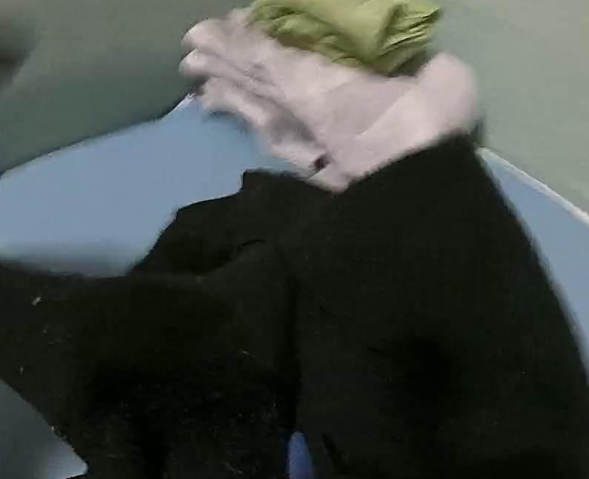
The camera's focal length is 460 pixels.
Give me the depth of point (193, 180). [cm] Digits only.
32.2

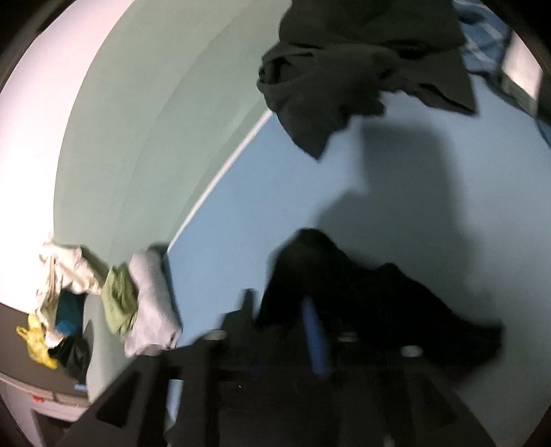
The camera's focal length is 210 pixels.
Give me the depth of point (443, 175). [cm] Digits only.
12.5

